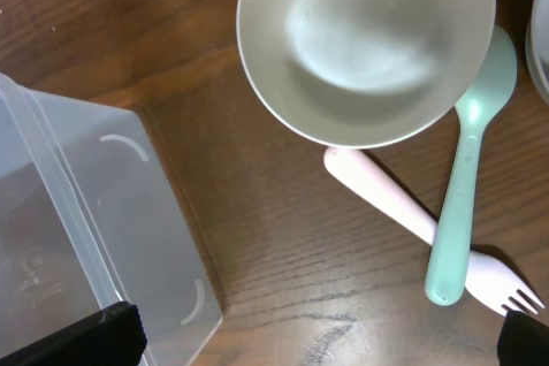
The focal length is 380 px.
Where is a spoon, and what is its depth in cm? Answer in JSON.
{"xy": [486, 97], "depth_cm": 20.2}
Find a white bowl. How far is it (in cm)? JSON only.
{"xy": [363, 62], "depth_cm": 21.9}
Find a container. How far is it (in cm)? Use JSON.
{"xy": [23, 250], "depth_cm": 29.0}
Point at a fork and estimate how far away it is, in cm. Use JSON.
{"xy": [496, 287], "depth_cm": 21.7}
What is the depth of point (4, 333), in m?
0.307
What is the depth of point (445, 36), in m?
0.207
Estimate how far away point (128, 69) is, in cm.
25.0
